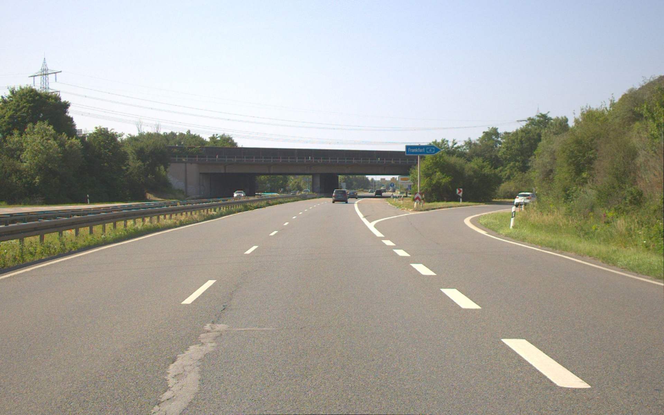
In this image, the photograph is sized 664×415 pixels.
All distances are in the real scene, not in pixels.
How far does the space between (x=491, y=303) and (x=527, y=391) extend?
7.35 metres

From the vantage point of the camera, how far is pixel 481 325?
13773mm

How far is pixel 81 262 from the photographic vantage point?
23853mm

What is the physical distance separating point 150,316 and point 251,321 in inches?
48.2

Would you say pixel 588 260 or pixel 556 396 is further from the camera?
pixel 588 260

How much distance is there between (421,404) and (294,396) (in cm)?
97

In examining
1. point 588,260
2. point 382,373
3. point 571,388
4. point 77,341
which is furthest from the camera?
point 588,260

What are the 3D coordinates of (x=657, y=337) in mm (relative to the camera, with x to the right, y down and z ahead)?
(3546, 1440, 12811)

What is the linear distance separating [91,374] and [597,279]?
1356cm

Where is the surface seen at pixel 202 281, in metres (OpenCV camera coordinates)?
(-2.06, 1.26, 19.09)

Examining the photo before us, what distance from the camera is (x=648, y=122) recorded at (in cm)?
5251

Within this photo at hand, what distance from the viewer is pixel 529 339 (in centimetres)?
1250

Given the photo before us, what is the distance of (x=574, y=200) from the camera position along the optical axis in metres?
54.4

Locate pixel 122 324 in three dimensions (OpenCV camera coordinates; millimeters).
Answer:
(-2337, 1362, 13347)

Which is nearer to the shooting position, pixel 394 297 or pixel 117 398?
pixel 117 398

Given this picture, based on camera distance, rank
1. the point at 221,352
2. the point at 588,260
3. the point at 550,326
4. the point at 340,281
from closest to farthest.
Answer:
the point at 221,352 → the point at 550,326 → the point at 340,281 → the point at 588,260

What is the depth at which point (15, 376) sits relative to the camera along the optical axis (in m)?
9.56

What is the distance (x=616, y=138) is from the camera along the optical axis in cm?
5443

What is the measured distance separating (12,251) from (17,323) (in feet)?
38.5

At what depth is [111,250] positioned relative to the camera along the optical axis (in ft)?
91.9

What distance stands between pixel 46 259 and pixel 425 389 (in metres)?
16.9

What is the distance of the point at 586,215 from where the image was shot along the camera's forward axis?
47354 mm
